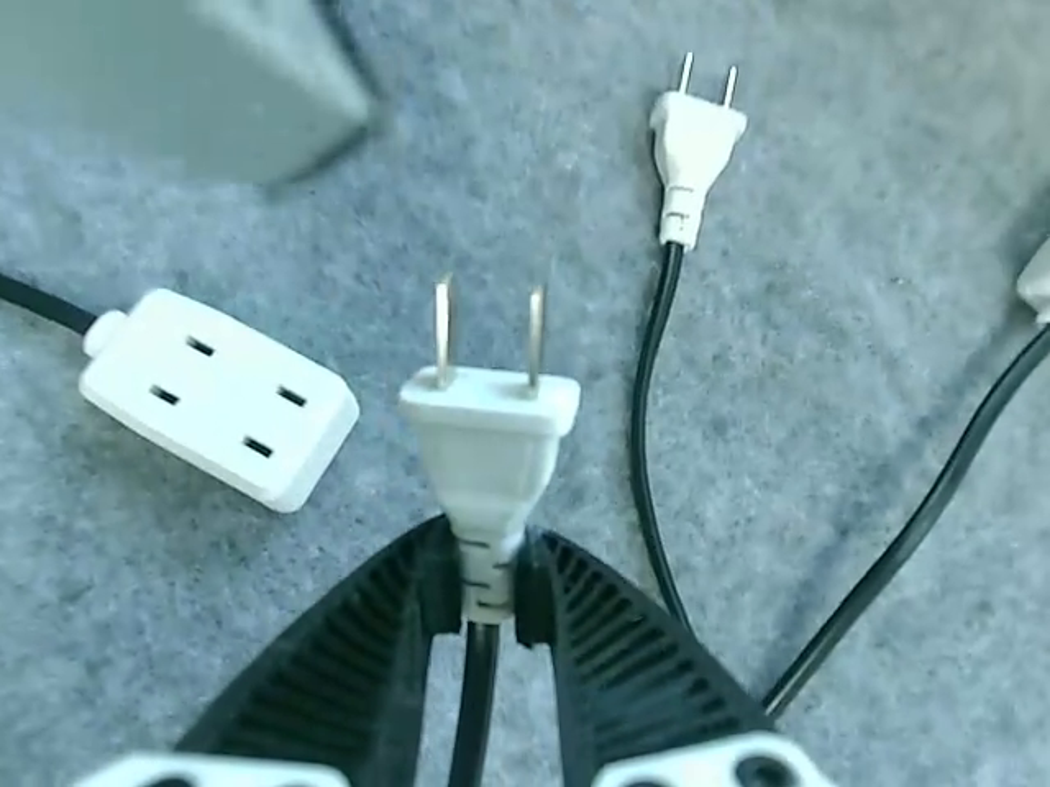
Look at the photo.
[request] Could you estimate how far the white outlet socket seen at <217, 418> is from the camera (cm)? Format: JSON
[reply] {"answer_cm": 14.8}
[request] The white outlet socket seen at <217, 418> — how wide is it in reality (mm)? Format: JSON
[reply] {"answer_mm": 29}
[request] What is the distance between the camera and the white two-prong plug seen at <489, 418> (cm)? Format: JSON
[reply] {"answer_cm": 9.7}
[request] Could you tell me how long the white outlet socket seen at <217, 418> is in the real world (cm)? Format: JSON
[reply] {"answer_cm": 5.7}
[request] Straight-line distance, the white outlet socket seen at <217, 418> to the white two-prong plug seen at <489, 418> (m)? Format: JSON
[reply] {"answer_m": 0.077}
